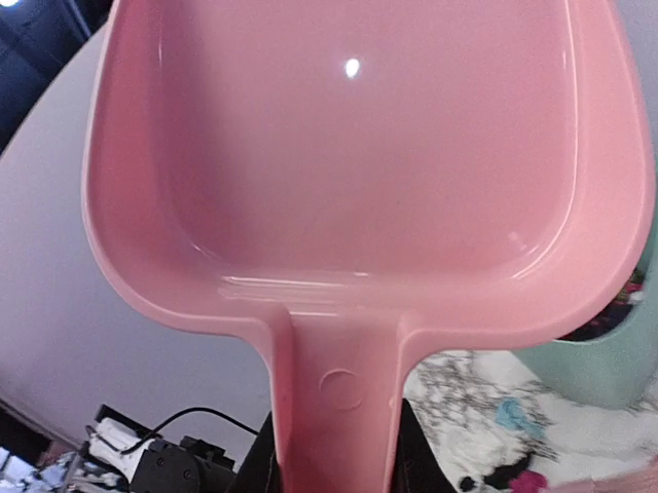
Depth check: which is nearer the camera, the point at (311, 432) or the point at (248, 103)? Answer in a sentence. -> The point at (311, 432) is in front.
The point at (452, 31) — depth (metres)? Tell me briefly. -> 0.085 meters, roughly.
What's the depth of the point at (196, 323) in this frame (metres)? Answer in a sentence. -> It's 0.070 meters away.
